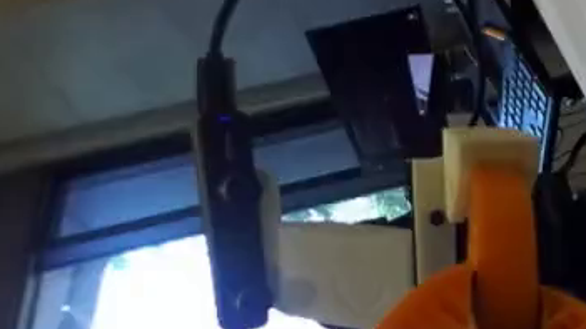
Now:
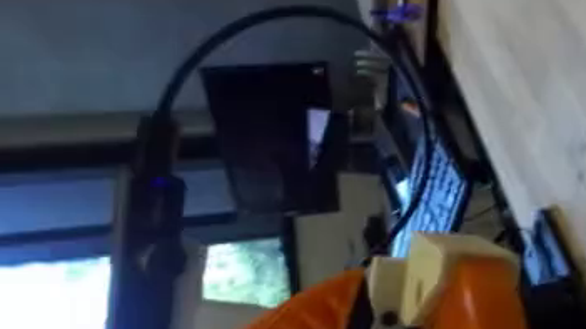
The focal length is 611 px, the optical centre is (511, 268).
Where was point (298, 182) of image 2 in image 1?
[409, 129]
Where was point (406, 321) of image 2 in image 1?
[449, 217]
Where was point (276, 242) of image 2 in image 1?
[401, 192]
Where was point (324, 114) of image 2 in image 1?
[427, 59]
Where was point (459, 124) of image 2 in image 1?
[543, 42]
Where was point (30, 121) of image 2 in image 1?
[179, 111]
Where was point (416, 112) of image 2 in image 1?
[500, 37]
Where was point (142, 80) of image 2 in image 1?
[261, 56]
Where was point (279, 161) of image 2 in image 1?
[390, 110]
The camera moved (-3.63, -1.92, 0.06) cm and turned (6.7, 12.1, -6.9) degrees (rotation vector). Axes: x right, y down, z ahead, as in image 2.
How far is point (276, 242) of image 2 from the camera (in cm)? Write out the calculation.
Same point in image 1: (401, 192)
Lens distortion: small
Corrected for the turn = (401, 192) rotated by (-6.7, -12.1, 6.9) degrees = (269, 240)
Parallax in x = 269 - 276 = -7 px, too small to triangulate
Estimated depth: about 327.1 cm
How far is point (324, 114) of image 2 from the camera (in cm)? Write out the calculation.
Same point in image 1: (427, 59)
Lens distortion: small
Corrected for the turn = (427, 59) rotated by (-6.7, -12.1, 6.9) degrees = (318, 112)
Parallax in x = 318 - 324 = -6 px, too small to triangulate
Estimated depth: about 216.3 cm
